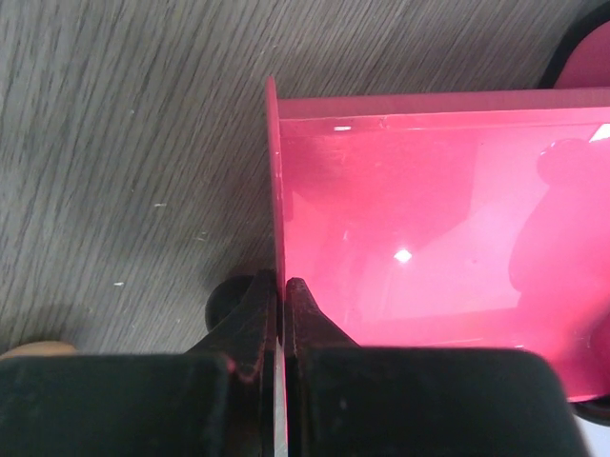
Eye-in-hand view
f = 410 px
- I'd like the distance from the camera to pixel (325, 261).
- about 17.0cm
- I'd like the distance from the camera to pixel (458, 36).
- about 16.0cm
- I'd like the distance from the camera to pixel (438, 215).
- about 16.4cm
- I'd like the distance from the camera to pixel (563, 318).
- about 21.5cm
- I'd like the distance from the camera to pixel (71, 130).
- about 10.5cm
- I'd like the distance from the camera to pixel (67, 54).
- about 9.5cm
